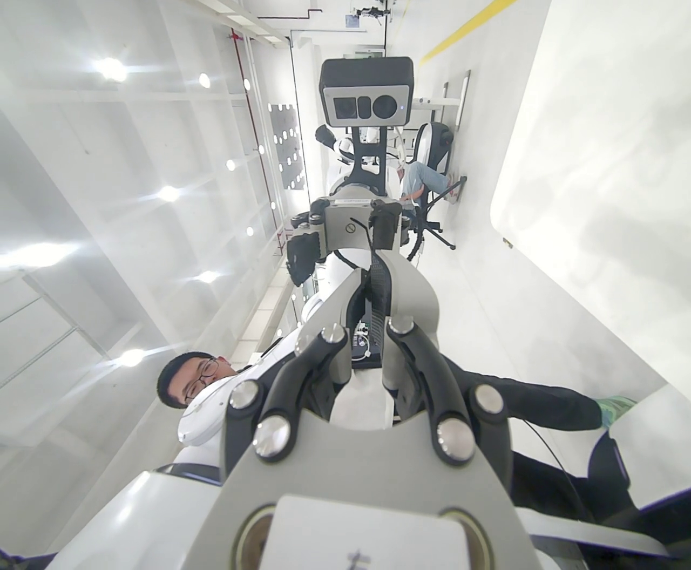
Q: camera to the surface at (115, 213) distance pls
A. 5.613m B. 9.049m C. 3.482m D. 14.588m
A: C
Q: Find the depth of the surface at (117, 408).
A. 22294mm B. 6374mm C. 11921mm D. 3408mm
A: D
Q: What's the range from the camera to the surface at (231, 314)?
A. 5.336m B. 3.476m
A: A
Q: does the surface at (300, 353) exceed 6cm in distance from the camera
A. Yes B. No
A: A
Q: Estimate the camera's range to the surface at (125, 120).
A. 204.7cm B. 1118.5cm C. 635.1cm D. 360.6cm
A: D
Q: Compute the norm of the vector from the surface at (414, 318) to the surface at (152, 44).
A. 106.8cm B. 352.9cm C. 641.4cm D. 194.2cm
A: C
